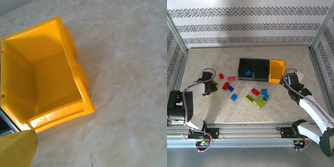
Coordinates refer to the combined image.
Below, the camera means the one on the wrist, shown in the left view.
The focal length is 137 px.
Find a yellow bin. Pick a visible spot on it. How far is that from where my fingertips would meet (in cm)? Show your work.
Where the fingertips would meet: at (104, 136), depth ≈ 9.3 cm
Yellow bin: at (77, 73), depth ≈ 20.0 cm
Forward = object depth - fingertip depth = 20.0 - 9.3 = 10.7 cm
Right of the fingertips ≈ -3.8 cm
Down from the fingertips ≈ -5.2 cm
Distance = sqrt(forward^2 + right^2 + down^2) = sqrt(10.7^2 + (-3.8)^2 + (-5.2)^2) = 12.5 cm
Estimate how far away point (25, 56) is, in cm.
29.1
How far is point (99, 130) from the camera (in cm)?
23.5
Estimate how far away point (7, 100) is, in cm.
20.0
